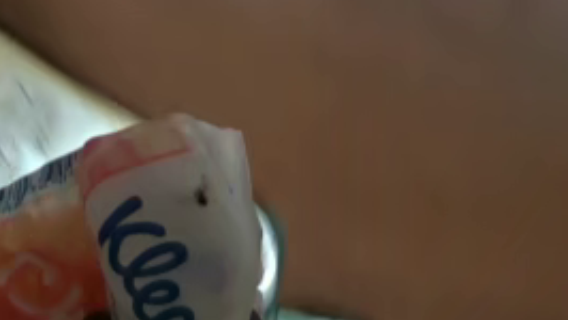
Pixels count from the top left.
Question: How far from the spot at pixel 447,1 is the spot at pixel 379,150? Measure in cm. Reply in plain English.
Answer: The actual distance between the spot at pixel 379,150 and the spot at pixel 447,1 is close to 16.2cm.

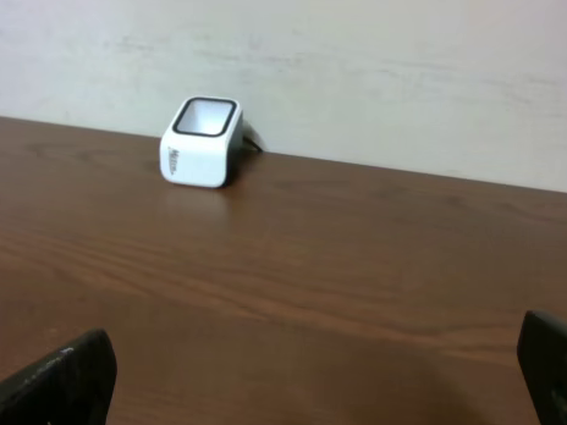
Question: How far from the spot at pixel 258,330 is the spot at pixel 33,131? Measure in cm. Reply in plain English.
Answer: The actual distance between the spot at pixel 33,131 and the spot at pixel 258,330 is close to 57.4cm.

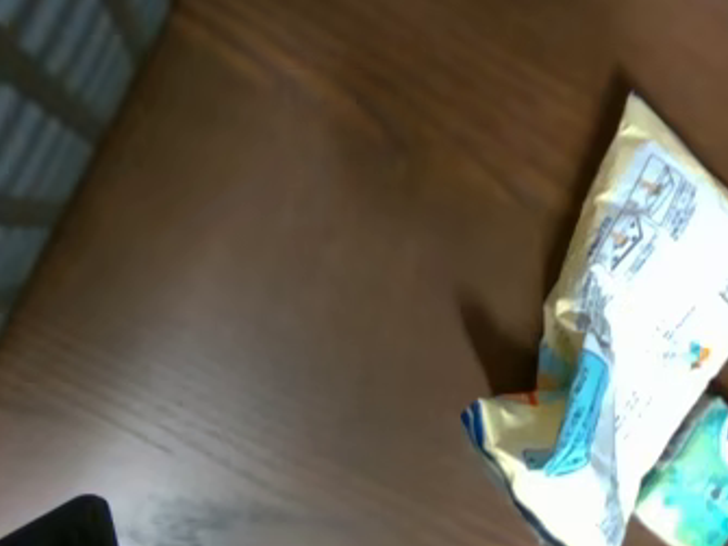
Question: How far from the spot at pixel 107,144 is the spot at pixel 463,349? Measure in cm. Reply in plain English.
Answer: The actual distance between the spot at pixel 463,349 and the spot at pixel 107,144 is close to 19.7cm.

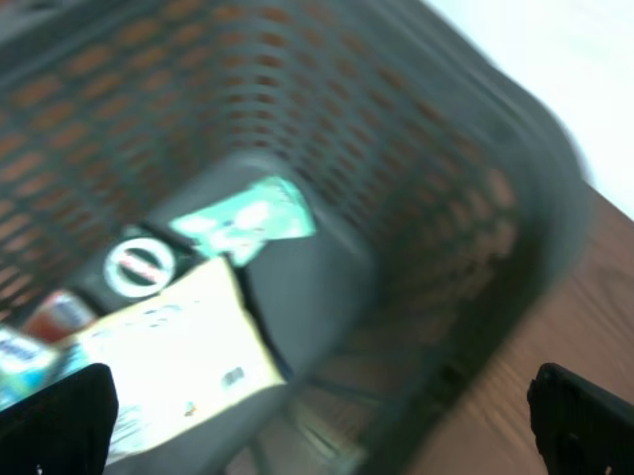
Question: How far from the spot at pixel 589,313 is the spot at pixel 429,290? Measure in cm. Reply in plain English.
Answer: The actual distance between the spot at pixel 429,290 and the spot at pixel 589,313 is close to 32.5cm.

